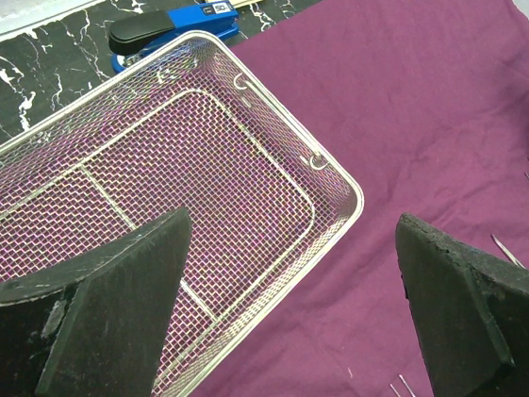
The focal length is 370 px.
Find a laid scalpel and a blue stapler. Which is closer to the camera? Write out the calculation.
Laid scalpel: pixel (505, 251), depth: about 45.4 cm
Blue stapler: pixel (135, 36), depth: about 36.5 cm
Compare the depths: 36.5 < 45.4
Closer: blue stapler
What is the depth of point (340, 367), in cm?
37.1
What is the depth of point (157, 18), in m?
0.380
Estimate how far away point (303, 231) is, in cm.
40.2
